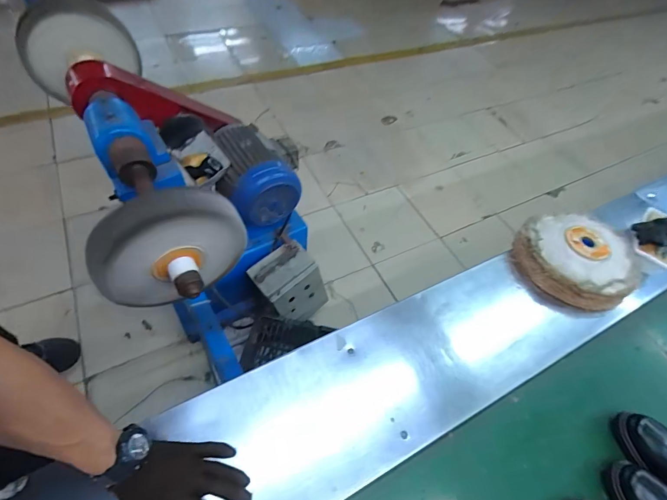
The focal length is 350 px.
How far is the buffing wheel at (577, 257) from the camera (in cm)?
74.8
